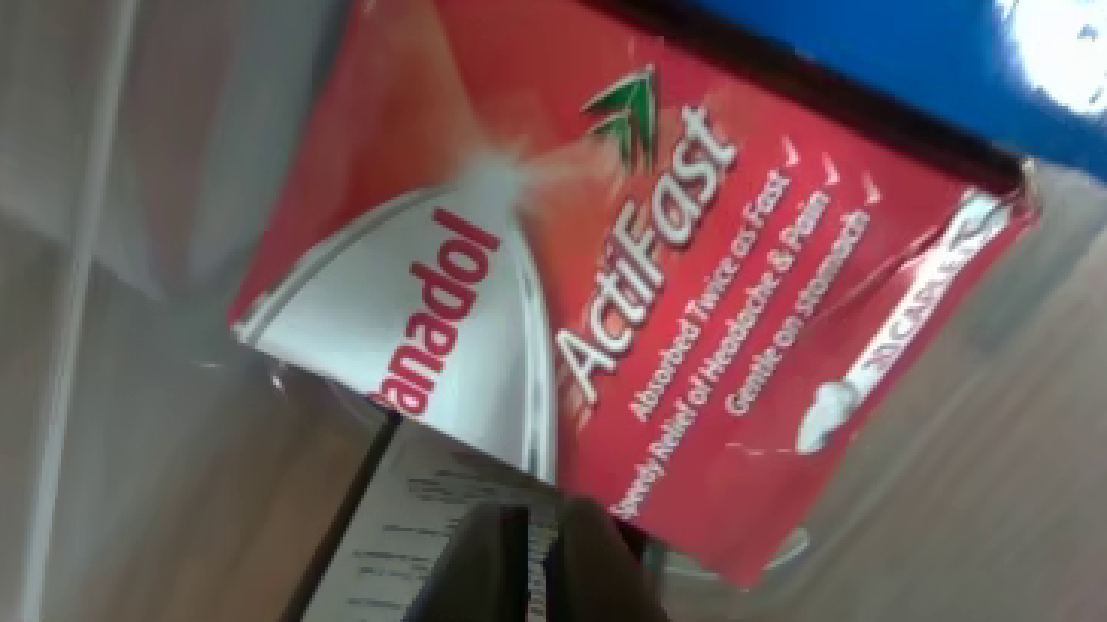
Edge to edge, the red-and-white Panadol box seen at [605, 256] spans 7.7 cm.
